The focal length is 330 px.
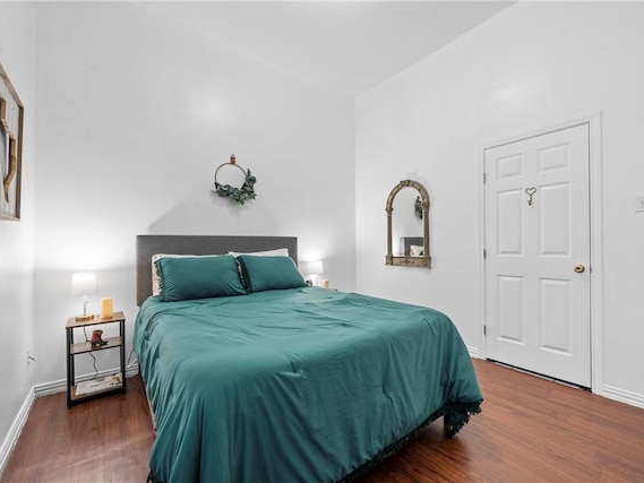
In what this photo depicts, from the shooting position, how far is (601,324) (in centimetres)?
234

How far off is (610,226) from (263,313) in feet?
8.26

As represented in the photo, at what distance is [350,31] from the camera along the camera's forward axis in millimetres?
3189

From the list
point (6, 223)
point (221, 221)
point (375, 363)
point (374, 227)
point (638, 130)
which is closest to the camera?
point (375, 363)

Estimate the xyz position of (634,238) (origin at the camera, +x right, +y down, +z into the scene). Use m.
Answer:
(2.15, -0.02, 2.20)

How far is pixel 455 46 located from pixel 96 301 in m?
4.10

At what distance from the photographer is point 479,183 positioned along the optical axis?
3.10 meters

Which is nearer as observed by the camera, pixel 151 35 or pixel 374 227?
pixel 151 35

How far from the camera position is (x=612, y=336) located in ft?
7.52

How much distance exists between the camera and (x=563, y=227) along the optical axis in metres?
2.56

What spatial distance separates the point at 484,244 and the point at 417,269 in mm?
823

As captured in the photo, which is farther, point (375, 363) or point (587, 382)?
point (587, 382)

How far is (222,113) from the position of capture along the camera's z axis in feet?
11.1

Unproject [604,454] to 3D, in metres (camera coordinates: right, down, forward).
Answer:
(1.49, 1.12, 1.68)

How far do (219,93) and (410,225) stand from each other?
2.50 meters

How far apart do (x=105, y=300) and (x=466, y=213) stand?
10.6 feet

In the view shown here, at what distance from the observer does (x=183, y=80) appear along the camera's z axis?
315 centimetres

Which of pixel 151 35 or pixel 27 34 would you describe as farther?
pixel 151 35

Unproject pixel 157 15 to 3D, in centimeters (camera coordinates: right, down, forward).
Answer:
(-149, -206, 300)

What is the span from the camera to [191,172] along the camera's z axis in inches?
125

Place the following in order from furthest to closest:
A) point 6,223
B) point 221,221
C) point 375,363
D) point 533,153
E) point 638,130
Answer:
point 221,221 > point 533,153 > point 638,130 > point 6,223 > point 375,363

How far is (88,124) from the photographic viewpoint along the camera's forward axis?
2.67m

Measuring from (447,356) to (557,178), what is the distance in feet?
5.91
